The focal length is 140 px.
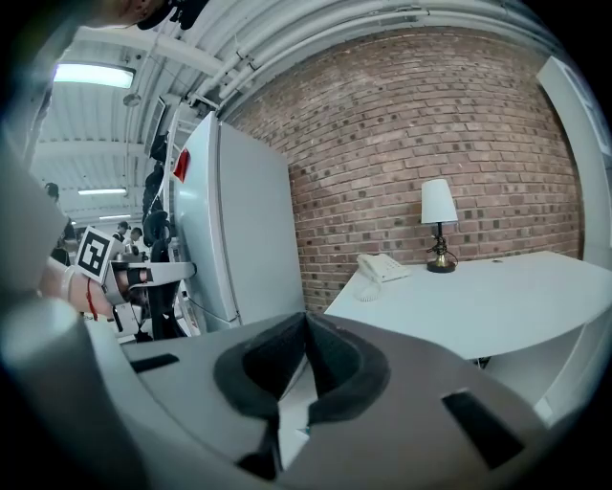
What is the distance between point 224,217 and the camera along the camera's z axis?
481 mm

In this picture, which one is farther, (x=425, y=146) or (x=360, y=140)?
(x=360, y=140)

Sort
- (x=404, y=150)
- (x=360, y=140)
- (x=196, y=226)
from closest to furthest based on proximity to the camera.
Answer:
(x=196, y=226)
(x=404, y=150)
(x=360, y=140)

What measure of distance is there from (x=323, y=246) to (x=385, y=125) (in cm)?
78.5

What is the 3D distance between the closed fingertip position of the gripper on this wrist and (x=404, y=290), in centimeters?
46.4

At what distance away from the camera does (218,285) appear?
0.440 m

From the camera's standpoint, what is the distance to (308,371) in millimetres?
790

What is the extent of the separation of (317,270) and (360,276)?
343mm

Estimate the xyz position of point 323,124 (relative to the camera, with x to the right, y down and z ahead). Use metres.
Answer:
(0.118, -0.745, 0.761)

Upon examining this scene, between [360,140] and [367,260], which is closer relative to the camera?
[367,260]

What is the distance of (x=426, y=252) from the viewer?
0.589 metres

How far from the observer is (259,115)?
101.2cm

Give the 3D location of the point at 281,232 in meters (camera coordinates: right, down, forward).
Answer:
(-0.129, -0.056, 0.782)

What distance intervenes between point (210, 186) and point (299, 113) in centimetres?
87.8

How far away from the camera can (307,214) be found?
0.910m

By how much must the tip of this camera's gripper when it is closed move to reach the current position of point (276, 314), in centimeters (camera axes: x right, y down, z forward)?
(-13.9, 32.1, 58.5)

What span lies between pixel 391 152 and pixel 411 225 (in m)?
0.388

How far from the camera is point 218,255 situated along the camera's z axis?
1.466 ft

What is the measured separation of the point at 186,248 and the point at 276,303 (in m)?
0.515

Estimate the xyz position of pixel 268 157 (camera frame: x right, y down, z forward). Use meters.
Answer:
(-0.201, -0.463, 0.707)

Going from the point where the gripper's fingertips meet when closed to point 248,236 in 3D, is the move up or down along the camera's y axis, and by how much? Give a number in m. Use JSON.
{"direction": "up", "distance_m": 0.075}

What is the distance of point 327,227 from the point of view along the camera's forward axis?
0.850 meters

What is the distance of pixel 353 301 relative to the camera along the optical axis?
410 millimetres

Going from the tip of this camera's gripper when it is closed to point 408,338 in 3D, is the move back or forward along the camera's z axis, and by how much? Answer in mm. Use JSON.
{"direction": "back", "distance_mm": 49}

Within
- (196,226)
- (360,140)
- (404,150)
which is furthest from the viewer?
(360,140)

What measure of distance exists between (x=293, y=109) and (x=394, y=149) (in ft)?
2.601
